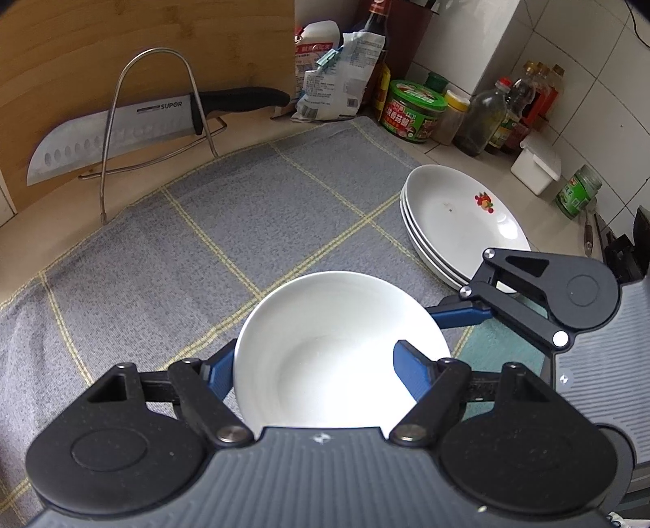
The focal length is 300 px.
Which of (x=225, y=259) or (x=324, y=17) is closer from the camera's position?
(x=225, y=259)

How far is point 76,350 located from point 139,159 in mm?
230

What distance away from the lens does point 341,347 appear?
0.162m

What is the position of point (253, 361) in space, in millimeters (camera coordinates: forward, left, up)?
(135, 32, -42)

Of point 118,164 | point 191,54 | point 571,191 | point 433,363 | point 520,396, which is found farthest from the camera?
point 571,191

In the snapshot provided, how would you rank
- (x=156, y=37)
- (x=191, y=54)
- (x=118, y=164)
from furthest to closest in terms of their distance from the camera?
1. (x=118, y=164)
2. (x=191, y=54)
3. (x=156, y=37)

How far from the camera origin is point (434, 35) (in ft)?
1.375

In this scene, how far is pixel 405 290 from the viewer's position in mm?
284

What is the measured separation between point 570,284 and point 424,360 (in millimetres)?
87

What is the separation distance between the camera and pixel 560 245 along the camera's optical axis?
0.446 metres

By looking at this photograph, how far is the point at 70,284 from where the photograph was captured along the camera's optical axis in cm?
19.7

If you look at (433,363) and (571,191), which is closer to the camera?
(433,363)

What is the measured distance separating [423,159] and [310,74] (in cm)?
22.1

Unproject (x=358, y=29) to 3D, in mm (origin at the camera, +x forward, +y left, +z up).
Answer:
(362, -57, 385)

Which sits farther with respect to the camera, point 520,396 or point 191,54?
point 191,54

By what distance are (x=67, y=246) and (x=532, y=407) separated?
13.60 inches

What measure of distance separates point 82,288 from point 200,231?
0.408 ft

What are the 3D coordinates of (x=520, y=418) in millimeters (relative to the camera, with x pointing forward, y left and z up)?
(56, -49, -36)

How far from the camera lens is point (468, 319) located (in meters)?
0.152

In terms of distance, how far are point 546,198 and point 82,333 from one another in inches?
32.75

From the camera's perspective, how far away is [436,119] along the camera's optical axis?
43.7 centimetres

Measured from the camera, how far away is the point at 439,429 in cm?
6.2

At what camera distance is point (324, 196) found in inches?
12.92
